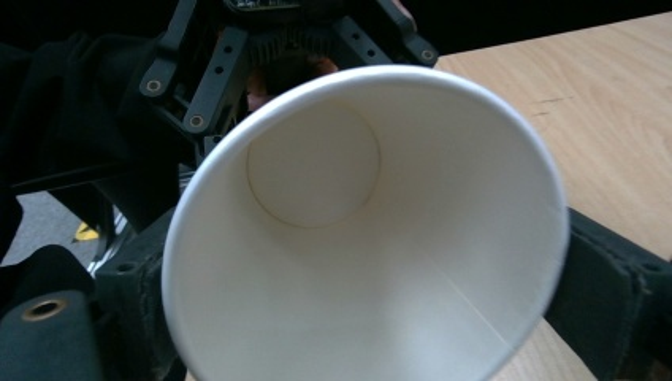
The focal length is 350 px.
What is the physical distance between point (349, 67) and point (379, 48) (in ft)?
0.060

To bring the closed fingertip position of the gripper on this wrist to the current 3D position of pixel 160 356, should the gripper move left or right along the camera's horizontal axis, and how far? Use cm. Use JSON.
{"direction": "left", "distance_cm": 4.1}

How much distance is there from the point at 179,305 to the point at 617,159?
317mm

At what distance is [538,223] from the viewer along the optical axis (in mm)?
71

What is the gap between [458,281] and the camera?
87 mm

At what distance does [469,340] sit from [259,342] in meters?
0.049

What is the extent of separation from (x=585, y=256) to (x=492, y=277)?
20 millimetres

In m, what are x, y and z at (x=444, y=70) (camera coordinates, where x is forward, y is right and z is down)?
(0.420, 0.135, -0.148)

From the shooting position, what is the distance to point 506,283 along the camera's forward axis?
78 millimetres

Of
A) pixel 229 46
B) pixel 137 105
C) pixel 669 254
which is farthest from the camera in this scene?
pixel 137 105

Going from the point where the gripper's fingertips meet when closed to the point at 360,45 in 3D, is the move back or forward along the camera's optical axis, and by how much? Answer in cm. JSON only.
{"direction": "forward", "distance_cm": 3.3}

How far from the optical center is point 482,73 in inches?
15.59

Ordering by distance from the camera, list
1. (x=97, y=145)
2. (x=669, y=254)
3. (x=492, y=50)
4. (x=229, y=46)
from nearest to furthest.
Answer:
(x=229, y=46) < (x=669, y=254) < (x=97, y=145) < (x=492, y=50)

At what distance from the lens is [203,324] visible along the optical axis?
0.065 metres

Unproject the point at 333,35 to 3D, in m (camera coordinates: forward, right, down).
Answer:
(0.148, 0.000, -0.067)

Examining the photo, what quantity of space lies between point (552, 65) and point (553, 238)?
0.399 m

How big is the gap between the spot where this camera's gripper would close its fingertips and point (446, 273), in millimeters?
33

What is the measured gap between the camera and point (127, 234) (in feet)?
4.060

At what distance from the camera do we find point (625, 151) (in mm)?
265

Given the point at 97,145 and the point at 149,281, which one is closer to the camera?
the point at 149,281

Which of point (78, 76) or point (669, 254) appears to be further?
point (78, 76)

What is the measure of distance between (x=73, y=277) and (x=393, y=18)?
11.84 inches

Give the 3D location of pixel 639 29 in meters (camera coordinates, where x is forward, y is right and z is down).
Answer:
(0.407, 0.363, -0.193)

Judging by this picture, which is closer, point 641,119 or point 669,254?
point 669,254

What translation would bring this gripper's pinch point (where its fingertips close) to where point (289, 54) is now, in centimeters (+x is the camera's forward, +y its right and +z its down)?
(4.4, -3.0, -7.0)

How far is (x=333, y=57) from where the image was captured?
0.501 ft

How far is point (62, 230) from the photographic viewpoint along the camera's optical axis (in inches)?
51.79
